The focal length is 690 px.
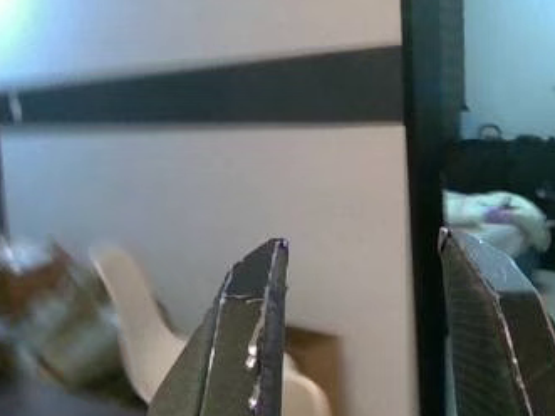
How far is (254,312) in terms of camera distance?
0.089 m

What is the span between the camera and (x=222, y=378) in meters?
0.079

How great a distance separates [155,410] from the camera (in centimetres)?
8.1

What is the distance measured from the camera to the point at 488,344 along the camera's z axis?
0.273ft

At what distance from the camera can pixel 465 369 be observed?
0.299 feet

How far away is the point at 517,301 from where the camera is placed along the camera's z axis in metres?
0.085

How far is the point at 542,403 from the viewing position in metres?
0.072
